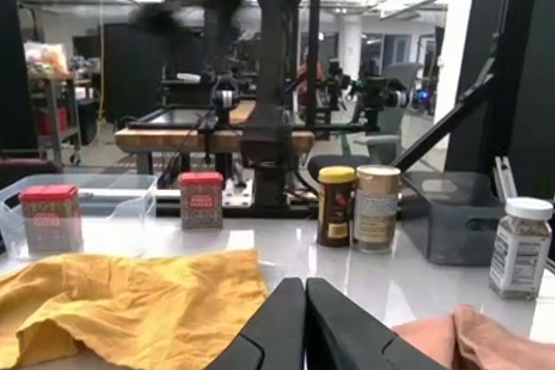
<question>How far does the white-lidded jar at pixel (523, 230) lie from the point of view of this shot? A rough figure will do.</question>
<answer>Depth: 19 in.</answer>
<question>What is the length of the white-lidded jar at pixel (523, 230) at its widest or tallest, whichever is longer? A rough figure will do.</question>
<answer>I'd guess 4 in.</answer>
